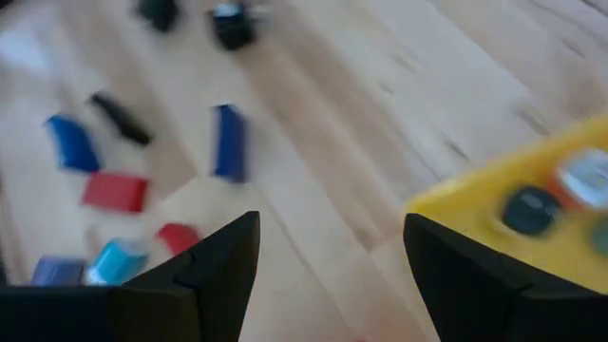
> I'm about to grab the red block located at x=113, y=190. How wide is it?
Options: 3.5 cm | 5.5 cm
3.5 cm
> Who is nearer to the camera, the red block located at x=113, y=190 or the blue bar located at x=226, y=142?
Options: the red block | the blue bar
the blue bar
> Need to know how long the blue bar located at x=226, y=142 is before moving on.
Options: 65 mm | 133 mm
65 mm
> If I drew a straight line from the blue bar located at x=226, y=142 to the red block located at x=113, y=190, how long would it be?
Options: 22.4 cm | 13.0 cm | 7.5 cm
13.0 cm
